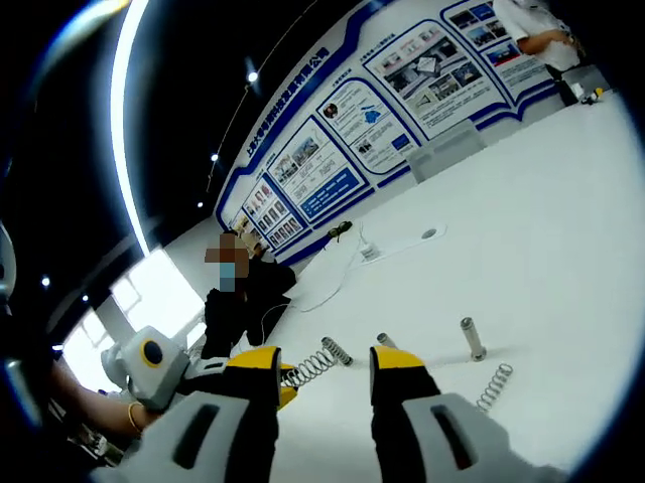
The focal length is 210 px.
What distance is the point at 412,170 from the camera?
998mm

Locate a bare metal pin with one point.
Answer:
(385,341)

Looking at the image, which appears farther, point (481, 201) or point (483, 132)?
point (483, 132)

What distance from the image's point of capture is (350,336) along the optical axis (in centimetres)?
34.0

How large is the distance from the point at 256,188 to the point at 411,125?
2569 millimetres

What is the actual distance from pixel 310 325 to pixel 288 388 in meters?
0.36

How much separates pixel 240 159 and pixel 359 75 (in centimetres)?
232.9

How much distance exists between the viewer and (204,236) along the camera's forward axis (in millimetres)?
4442

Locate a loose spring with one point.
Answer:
(494, 384)

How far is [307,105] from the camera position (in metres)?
2.04

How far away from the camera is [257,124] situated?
2.52m

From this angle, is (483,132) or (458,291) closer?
(458,291)

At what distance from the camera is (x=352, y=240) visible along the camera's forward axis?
88.4 centimetres

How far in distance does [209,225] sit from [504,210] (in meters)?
5.38

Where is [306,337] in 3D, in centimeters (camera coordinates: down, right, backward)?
(19.4, -4.2, -43.6)

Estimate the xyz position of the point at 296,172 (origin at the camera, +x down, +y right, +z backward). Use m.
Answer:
(-1.032, -0.396, -2.711)

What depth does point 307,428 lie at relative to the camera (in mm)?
202

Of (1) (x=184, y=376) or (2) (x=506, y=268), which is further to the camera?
(2) (x=506, y=268)

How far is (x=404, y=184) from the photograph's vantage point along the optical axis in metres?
2.09
